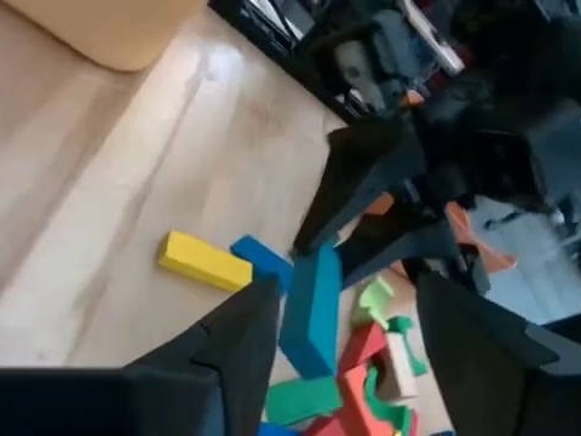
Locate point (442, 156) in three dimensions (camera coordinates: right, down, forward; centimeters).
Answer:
(8.4, -3.4, 21.2)

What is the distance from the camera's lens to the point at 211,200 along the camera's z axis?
359 mm

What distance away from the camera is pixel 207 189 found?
364 mm

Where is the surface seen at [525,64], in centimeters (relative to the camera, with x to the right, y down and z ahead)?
(14.1, -9.2, 22.6)

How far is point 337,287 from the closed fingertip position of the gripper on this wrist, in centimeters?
7.4

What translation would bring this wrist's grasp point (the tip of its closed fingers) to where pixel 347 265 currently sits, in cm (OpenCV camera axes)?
(1.6, 0.6, 9.7)

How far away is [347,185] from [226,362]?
0.143m

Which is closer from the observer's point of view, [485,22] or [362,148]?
[362,148]

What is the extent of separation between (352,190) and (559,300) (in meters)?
5.232

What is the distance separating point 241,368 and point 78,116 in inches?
11.80

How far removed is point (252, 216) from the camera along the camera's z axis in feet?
1.269

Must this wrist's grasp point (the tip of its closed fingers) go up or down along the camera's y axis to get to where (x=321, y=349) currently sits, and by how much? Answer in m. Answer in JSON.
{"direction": "down", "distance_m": 0.029}

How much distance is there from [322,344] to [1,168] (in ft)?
0.768

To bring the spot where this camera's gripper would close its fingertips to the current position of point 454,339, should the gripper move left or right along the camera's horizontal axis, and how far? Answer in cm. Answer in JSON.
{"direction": "right", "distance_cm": 1.9}

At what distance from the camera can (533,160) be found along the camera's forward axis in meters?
0.178

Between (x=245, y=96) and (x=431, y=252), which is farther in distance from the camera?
(x=245, y=96)

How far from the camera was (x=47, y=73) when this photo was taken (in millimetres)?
310

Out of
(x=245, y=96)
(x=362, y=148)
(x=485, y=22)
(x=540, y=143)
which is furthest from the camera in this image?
(x=245, y=96)

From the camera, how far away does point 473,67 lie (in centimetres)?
25.9

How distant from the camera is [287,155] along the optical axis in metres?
0.486

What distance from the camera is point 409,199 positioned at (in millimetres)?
228

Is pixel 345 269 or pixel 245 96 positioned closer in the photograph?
pixel 345 269

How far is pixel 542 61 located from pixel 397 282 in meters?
0.343

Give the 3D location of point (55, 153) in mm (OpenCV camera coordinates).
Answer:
(-166, -46, 281)

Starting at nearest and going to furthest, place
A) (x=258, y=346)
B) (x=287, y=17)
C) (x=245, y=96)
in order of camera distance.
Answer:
(x=258, y=346) < (x=245, y=96) < (x=287, y=17)

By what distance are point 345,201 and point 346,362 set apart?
0.690 feet

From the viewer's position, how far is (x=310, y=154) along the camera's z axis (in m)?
0.529
